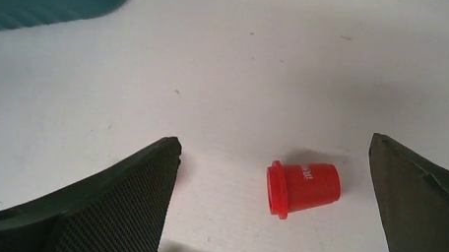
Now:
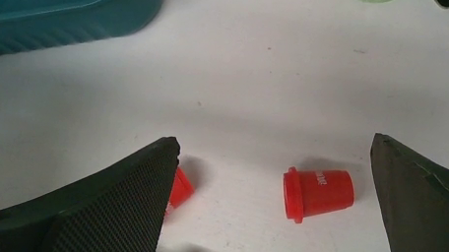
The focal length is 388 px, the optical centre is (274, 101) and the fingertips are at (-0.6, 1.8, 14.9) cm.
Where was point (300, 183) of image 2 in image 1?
[284, 177]
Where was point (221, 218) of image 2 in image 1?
[201, 213]
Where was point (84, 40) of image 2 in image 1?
[50, 22]
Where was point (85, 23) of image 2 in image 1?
[51, 3]
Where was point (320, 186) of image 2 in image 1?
[306, 181]
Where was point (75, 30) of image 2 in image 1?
[40, 10]
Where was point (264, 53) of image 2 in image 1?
[246, 39]
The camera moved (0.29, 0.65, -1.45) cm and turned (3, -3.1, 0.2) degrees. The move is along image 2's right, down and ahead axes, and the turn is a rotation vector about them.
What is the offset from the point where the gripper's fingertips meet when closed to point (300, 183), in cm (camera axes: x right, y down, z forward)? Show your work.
Match in image 1: (284, 177)
Lens distortion: small
Without the rotation = (284, 177) rotated by (-3, 3.1, -0.2) degrees = (306, 199)
Parallax in y = 199 - 183 = 16 px
Pixels from centre = 199 - 101 = 98 px
Depth = (focal length · move down - pixels from centre · move ahead) / parallax = (388 · 0.65 - 98 · (-1.45)) / 16 = (252.2 - (-142.1)) / 16 = 394.3 / 16 = 24.6 cm
Right of the camera = (x - centre x) · depth / focal length = (300 - 274) · 24.6 / 388 = 1.6 cm
Down from the camera = (y - centre y) · depth / focal length = (183 - 101) · 24.6 / 388 = 5.2 cm
From the fingertips = (right, down, depth) - fingertips = (1.6, 5.2, 24.6) - (-0.6, 1.8, 14.9) = (2.2, 3.4, 9.7) cm
Is that point where the fingertips would close? no
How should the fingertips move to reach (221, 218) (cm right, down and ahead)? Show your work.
Match in image 1: (201, 213)
Lens distortion: small
Without the rotation = (201, 213) rotated by (-3, 3.1, -0.2) degrees = (222, 235)
Parallax in y = 235 - 218 = 17 px
Pixels from centre = 235 - 101 = 134 px
Depth = (focal length · move down - pixels from centre · move ahead) / parallax = (388 · 0.65 - 134 · (-1.45)) / 17 = (252.2 - (-194.3)) / 17 = 446.5 / 17 = 26.3 cm
Right of the camera = (x - centre x) · depth / focal length = (221 - 274) · 26.3 / 388 = -3.6 cm
Down from the camera = (y - centre y) · depth / focal length = (218 - 101) · 26.3 / 388 = 7.9 cm
From the fingertips = (right, down, depth) - fingertips = (-3.6, 7.9, 26.3) - (-0.6, 1.8, 14.9) = (-3.0, 6.1, 11.4) cm
Is that point where the fingertips would close? no
